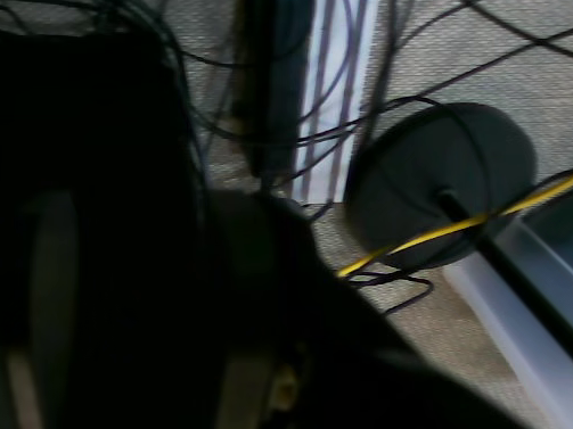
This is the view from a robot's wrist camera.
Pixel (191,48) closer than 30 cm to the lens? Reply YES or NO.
NO

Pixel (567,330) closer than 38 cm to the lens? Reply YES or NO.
NO

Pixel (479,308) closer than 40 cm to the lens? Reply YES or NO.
NO

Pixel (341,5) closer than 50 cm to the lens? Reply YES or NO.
NO

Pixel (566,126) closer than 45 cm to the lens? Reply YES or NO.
NO

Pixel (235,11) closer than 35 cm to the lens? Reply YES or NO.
NO

